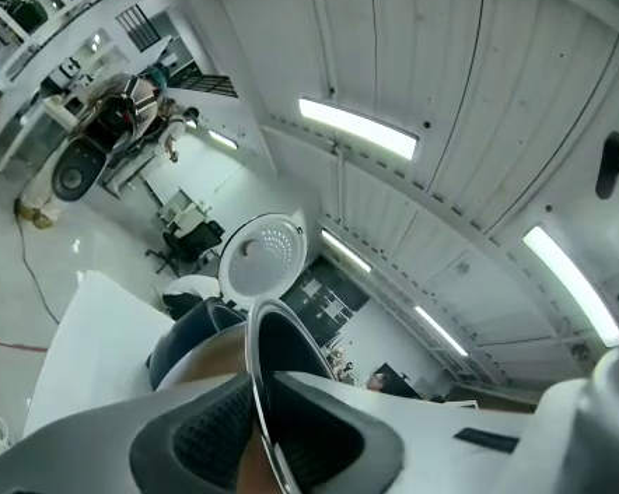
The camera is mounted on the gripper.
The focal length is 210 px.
Distance of the surface at (x=430, y=333) from the lens? (Unit: centimetres) Answer in a sentence. From where the picture was taken, the surface at (x=430, y=333) is about 419 cm away.
is the surface at (x=413, y=121) nearer to camera compared to the surface at (x=276, y=240)
Answer yes or no. No
Work out how far the surface at (x=224, y=214) is from the camera's viewpoint. (Unit: centimetres) Answer in a sentence. In this image, the depth of the surface at (x=224, y=214) is roughly 396 cm.
At what distance from the camera does the surface at (x=356, y=382) appear? (Unit: centimetres) Answer in a sentence. The range from the camera to the surface at (x=356, y=382) is 424 cm.
For my depth test, please say which of the surface at (x=363, y=329) and the surface at (x=380, y=149) is the farther object. Answer in a sentence. Comparing the surface at (x=380, y=149) and the surface at (x=363, y=329), the more distant object is the surface at (x=363, y=329).
Can you estimate how far the surface at (x=224, y=214) is from the surface at (x=380, y=149)? (Unit: centimetres) Answer in a sentence. Between the surface at (x=380, y=149) and the surface at (x=224, y=214), the distance is 301 cm.
